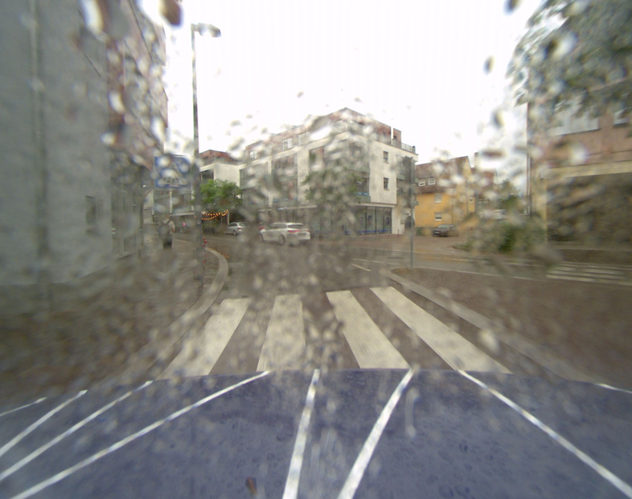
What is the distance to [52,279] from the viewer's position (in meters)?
4.72

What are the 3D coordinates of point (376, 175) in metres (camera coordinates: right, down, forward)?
(6.35, -7.75, 28.72)

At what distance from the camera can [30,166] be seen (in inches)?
172

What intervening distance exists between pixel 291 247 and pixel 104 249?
1094cm

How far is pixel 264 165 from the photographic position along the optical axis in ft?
117

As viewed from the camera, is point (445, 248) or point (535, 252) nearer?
point (535, 252)

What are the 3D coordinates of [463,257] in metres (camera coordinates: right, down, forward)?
(6.32, 0.32, 12.02)

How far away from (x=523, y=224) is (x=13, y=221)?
15771 mm

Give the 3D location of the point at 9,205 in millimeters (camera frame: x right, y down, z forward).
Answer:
(-4933, -720, 4514)

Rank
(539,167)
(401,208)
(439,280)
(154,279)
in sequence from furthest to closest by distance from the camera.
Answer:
(401,208) → (539,167) → (154,279) → (439,280)

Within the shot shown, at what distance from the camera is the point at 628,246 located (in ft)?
41.4

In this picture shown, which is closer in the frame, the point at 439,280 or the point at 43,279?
the point at 43,279

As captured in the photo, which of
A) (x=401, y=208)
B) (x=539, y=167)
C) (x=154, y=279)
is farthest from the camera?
(x=401, y=208)

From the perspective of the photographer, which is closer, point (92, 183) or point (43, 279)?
point (43, 279)

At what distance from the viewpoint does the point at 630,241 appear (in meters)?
14.6

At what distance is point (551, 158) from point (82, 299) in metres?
16.5

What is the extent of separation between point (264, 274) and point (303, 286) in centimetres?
227

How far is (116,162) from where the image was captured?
25.5 feet

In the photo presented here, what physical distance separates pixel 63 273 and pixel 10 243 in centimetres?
84

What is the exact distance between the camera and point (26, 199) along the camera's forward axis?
4.54m

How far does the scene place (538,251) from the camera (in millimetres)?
11641

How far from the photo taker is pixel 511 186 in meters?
46.0

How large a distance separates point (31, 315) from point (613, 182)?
2099 cm
